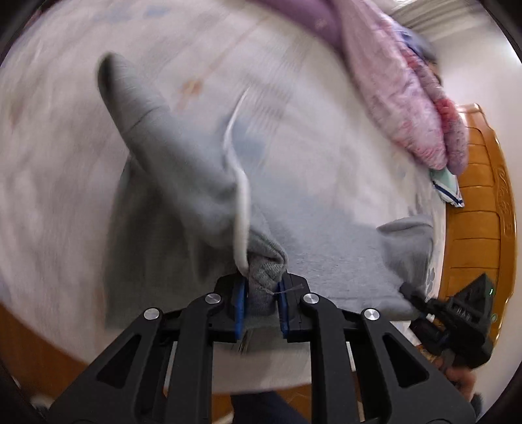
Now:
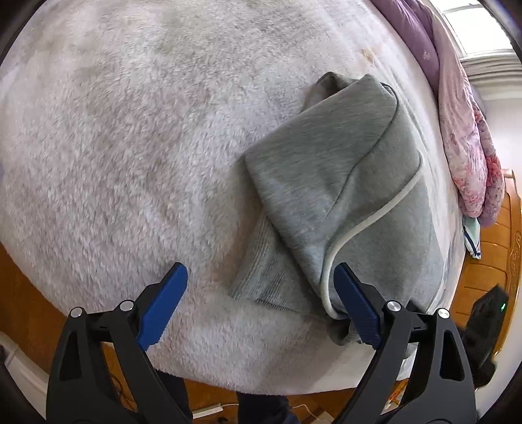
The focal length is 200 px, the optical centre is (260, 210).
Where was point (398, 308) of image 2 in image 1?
on the gripper
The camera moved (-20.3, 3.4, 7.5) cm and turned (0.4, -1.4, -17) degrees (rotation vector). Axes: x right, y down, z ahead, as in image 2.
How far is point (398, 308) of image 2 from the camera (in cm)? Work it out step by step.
In image 1: it moves with the camera, so can't triangulate
Estimated depth ≈ 6.3 cm
